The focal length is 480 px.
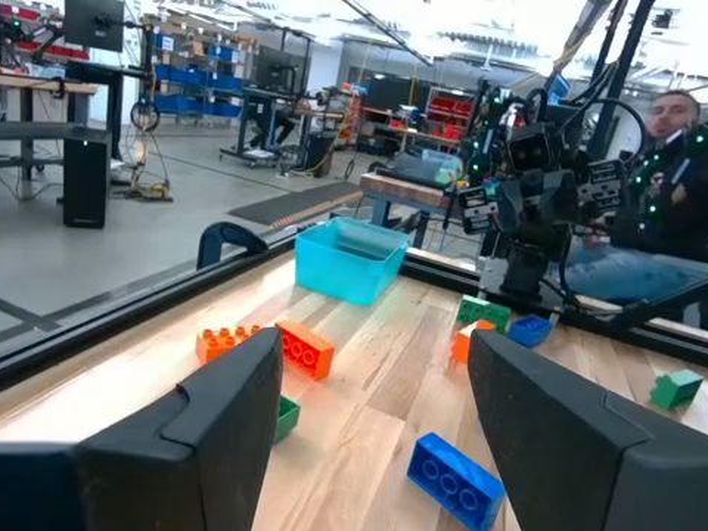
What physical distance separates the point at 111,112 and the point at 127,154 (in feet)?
3.458

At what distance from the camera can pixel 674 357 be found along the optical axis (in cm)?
68.4

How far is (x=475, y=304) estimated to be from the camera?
657 mm

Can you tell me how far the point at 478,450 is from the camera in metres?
0.396

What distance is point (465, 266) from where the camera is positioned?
0.859 meters

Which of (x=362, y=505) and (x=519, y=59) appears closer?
(x=362, y=505)

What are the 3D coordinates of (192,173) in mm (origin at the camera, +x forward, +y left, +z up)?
(5157, 1760, 1003)

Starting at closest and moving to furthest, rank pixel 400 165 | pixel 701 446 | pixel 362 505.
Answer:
1. pixel 701 446
2. pixel 362 505
3. pixel 400 165

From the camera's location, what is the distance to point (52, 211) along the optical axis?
3.410 m

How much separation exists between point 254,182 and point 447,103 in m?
2.217

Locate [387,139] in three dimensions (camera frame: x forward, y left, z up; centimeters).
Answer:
(514.8, -35.1, 135.1)

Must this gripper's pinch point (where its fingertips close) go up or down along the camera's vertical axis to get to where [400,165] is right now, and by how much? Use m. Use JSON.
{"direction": "up", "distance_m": 0.461}

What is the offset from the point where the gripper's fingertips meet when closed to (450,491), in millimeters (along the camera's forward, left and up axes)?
(213, -58, -133)

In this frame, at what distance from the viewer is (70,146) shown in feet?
10.037

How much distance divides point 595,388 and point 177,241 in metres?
3.537

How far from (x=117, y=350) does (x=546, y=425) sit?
0.423 m

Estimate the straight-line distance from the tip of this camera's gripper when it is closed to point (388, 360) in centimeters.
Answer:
40.8

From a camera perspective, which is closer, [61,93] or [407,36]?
[61,93]

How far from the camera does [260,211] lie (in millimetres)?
4352

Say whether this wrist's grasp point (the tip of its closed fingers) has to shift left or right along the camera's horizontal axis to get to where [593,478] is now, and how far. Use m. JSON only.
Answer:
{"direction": "right", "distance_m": 0.026}

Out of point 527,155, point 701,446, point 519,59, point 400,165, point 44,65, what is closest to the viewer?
point 701,446

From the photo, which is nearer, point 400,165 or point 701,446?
point 701,446

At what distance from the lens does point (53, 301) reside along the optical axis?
88.13 inches

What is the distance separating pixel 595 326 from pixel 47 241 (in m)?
3.146

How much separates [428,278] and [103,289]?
221.0 centimetres

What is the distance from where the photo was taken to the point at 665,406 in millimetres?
530

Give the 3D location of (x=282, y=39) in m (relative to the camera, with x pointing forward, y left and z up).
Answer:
(4.900, 0.739, 2.329)
